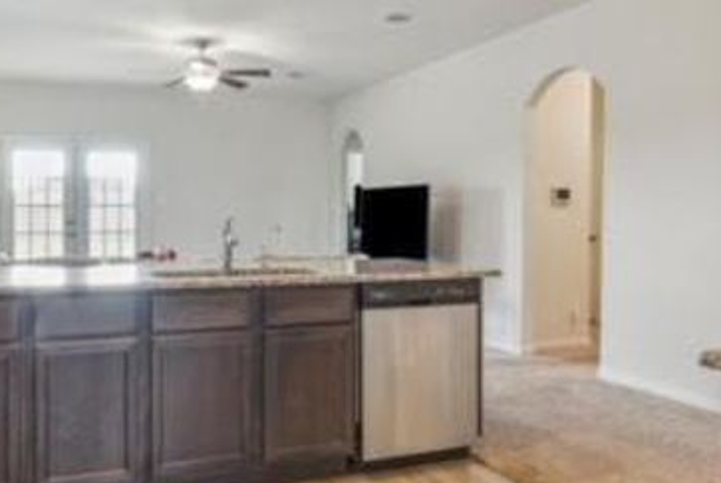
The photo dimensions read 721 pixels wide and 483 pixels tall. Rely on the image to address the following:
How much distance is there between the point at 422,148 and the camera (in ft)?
25.9

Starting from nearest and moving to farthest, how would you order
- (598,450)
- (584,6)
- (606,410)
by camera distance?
(598,450) < (606,410) < (584,6)

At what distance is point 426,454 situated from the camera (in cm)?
365

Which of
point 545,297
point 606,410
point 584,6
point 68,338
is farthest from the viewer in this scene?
point 545,297

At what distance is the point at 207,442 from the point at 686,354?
3.11m

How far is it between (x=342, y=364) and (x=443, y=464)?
75 centimetres

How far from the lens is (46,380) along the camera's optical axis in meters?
2.92

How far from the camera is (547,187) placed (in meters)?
6.53

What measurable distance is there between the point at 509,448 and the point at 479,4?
319 cm

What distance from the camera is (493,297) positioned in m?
6.84

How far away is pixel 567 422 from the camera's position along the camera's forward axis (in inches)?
173

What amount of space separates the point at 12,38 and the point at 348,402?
192 inches

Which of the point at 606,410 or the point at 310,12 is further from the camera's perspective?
the point at 310,12

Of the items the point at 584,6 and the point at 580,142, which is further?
the point at 580,142

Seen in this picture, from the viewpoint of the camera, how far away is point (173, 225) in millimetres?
9426

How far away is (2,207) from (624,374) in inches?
271

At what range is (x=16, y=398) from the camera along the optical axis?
9.46 feet

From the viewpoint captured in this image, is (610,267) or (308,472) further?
(610,267)

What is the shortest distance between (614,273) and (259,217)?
5.46 meters

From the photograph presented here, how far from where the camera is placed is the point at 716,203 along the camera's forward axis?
460 cm

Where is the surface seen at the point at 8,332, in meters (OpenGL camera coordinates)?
(-1.33, -0.34, -2.86)

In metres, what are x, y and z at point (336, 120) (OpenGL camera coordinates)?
(-0.33, 1.60, -10.01)

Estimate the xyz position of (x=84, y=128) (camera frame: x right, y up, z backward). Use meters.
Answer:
(-3.30, 1.36, -8.96)
